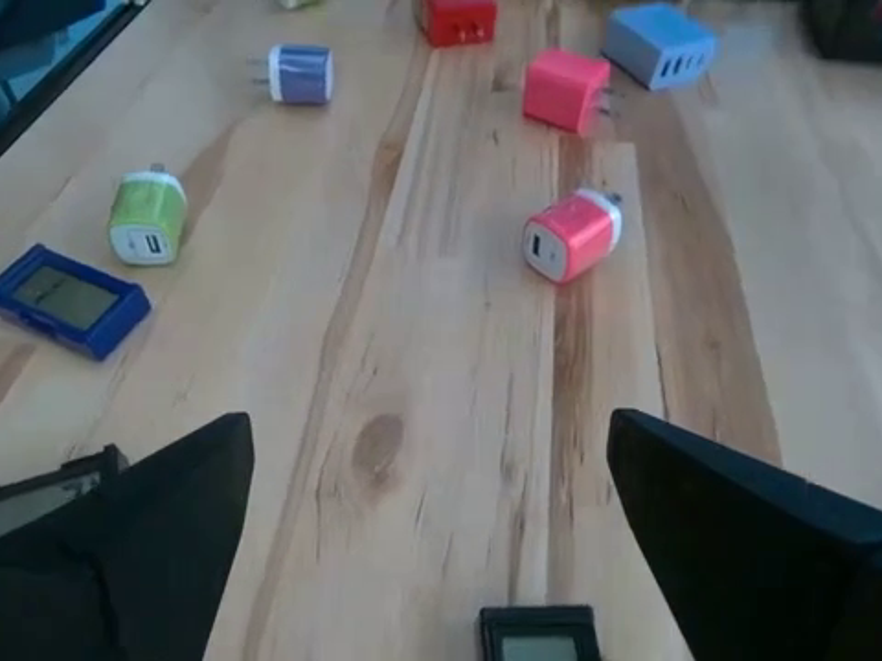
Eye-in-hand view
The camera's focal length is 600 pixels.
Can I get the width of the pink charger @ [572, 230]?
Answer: 33 millimeters
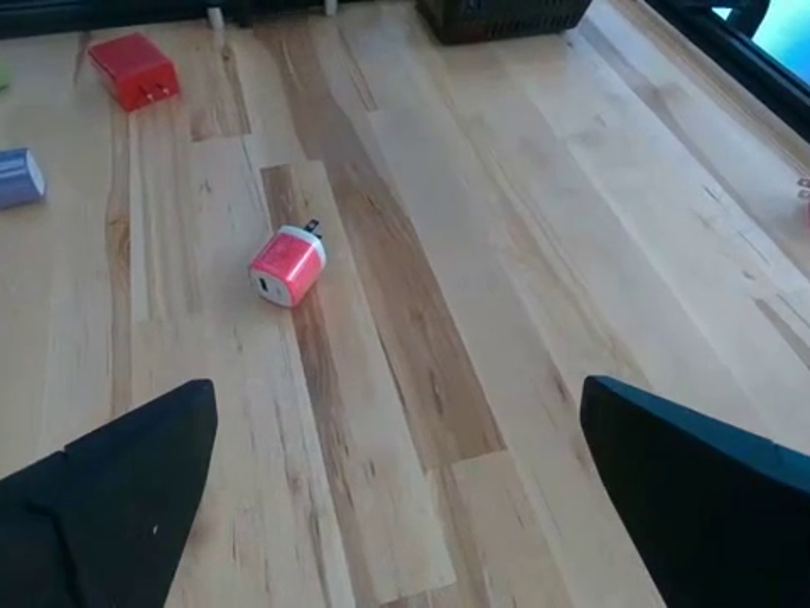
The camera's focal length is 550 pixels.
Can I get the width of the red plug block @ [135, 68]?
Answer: 49 millimeters
